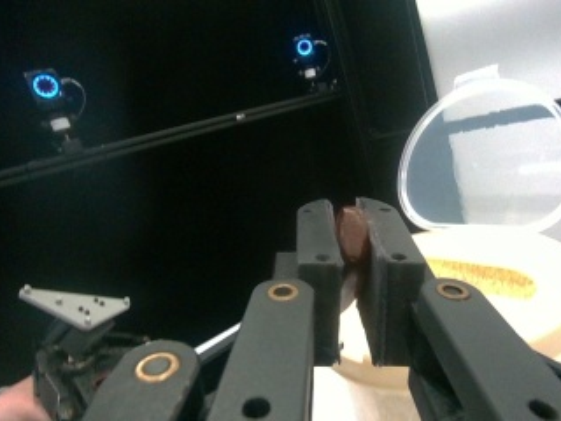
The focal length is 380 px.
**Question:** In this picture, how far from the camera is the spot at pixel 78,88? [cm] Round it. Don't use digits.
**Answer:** One hundred nine centimetres.

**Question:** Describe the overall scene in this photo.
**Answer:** Dark gripper jaws with brass-coloured rings reach into view over a pale work area. To the right are a cream-coloured container with something yellowish in it and a clear, rounded lid-like piece standing up. The background is mostly black, with two devices mounted on a rail, and part of a hand shows at the lower left.

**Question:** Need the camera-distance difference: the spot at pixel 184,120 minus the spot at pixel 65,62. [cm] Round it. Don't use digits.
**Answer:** Seventeen centimetres.

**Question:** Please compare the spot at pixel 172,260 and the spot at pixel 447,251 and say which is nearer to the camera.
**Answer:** The spot at pixel 447,251.

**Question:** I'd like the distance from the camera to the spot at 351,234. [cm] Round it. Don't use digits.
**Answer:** Ten centimetres.

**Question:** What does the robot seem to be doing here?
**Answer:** Gripping a small brown object near a bowl

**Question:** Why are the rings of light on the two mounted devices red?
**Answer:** They aren't red; they glow blue.

